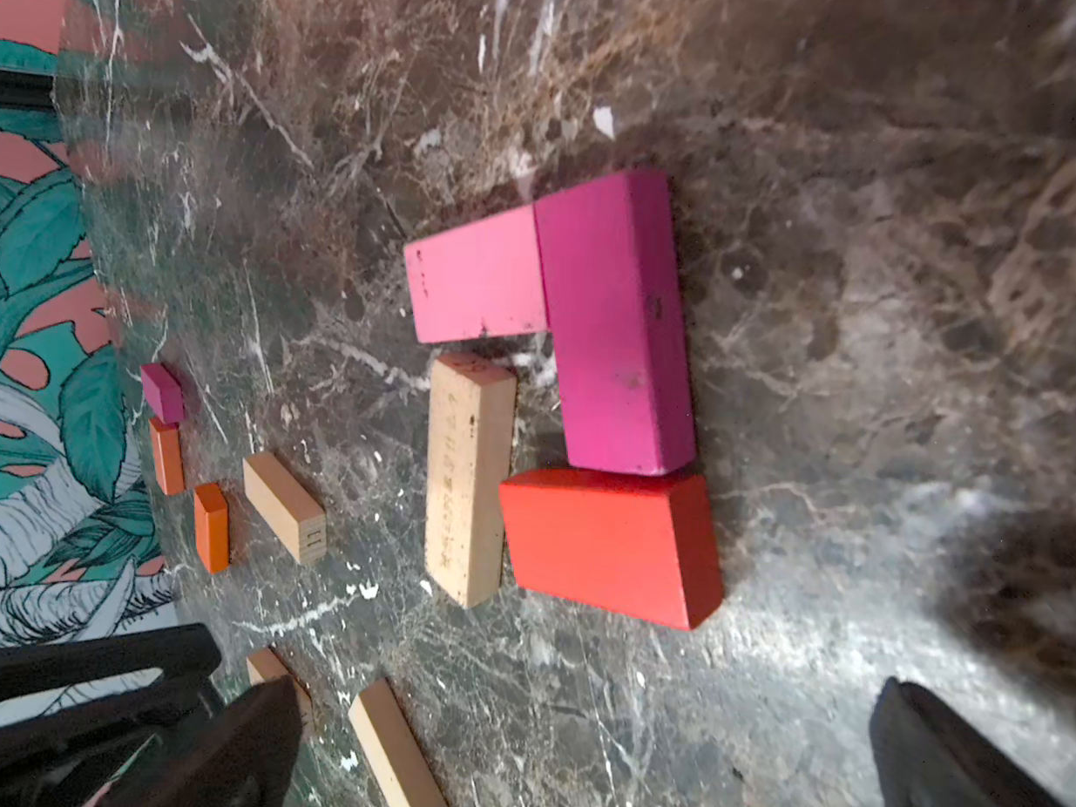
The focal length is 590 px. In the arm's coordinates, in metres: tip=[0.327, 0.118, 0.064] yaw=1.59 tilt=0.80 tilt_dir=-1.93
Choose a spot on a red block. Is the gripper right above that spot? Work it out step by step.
Red block: at (607, 537)
Spot straight below the gripper: (746, 581)
Offset right in the image: about -0.029 m
Offset up in the image: about 0.006 m
Image right, in the arm's axes = (cos(yaw), sin(yaw)) = (cos(1.59), sin(1.59)) = (-0.019, 1.000)
Image up, in the arm's axes = (-sin(yaw), cos(yaw)) = (-1.000, -0.019)
Move = offset right * image right + offset up * image up = -0.029 * (-0.019, 1.000) + 0.006 * (-1.000, -0.019) = (-0.005, -0.029) m
Goal = tip + move = (0.327, 0.118) + (-0.005, -0.029) = (0.322, 0.089) m
Length of the move = sqrt((-0.005)^2 + (-0.029)^2) = 0.029 m
Lined up (within 0.02 m)? 0.029 >= 0.02, so no
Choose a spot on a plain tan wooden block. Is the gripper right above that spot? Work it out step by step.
Plain tan wooden block: at (474, 388)
Spot straight below the gripper: (746, 581)
Offset right in the image: about -0.078 m
Offset up in the image: about 0.032 m
Image right, in the arm's axes = (cos(yaw), sin(yaw)) = (cos(1.59), sin(1.59)) = (-0.019, 1.000)
Image up, in the arm's axes = (-sin(yaw), cos(yaw)) = (-1.000, -0.019)
Move = offset right * image right + offset up * image up = -0.078 * (-0.019, 1.000) + 0.032 * (-1.000, -0.019) = (-0.031, -0.079) m
Goal = tip + move = (0.327, 0.118) + (-0.031, -0.079) = (0.296, 0.039) m
Length of the move = sqrt((-0.031)^2 + (-0.079)^2) = 0.085 m
Lined up (within 0.02 m)? 0.085 >= 0.02, so no
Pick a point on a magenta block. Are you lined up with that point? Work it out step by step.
Magenta block: at (601, 224)
Spot straight below the gripper: (746, 581)
Offset right in the image: about -0.029 m
Offset up in the image: about 0.073 m
Image right, in the arm's axes = (cos(yaw), sin(yaw)) = (cos(1.59), sin(1.59)) = (-0.019, 1.000)
Image up, in the arm's axes = (-sin(yaw), cos(yaw)) = (-1.000, -0.019)
Move = offset right * image right + offset up * image up = -0.029 * (-0.019, 1.000) + 0.073 * (-1.000, -0.019) = (-0.072, -0.030) m
Goal = tip + move = (0.327, 0.118) + (-0.072, -0.030) = (0.255, 0.088) m
Length of the move = sqrt((-0.072)^2 + (-0.030)^2) = 0.078 m
Lined up (within 0.02 m)? 0.078 >= 0.02, so no
